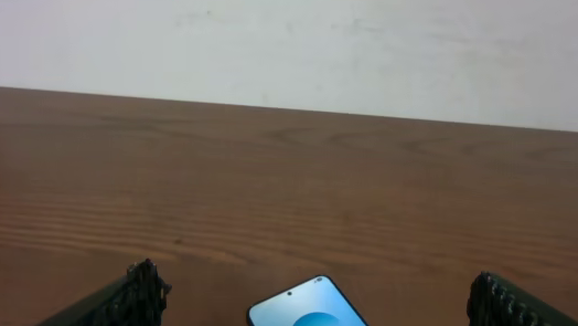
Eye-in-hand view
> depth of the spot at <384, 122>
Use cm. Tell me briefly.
In this image, the depth of the spot at <384, 122> is roughly 59.6 centimetres.
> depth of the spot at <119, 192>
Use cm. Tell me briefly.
In this image, the depth of the spot at <119, 192> is roughly 39.7 centimetres.
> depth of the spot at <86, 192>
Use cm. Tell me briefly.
In this image, the depth of the spot at <86, 192> is roughly 39.2 centimetres.
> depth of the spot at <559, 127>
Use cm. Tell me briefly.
In this image, the depth of the spot at <559, 127> is roughly 61.5 centimetres.
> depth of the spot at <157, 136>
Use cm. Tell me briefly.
In this image, the depth of the spot at <157, 136> is roughly 50.8 centimetres.
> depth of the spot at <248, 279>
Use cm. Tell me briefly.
In this image, the depth of the spot at <248, 279> is roughly 30.4 centimetres.
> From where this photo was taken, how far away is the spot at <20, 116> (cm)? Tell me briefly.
From the viewpoint of this photo, the spot at <20, 116> is 53.5 centimetres away.
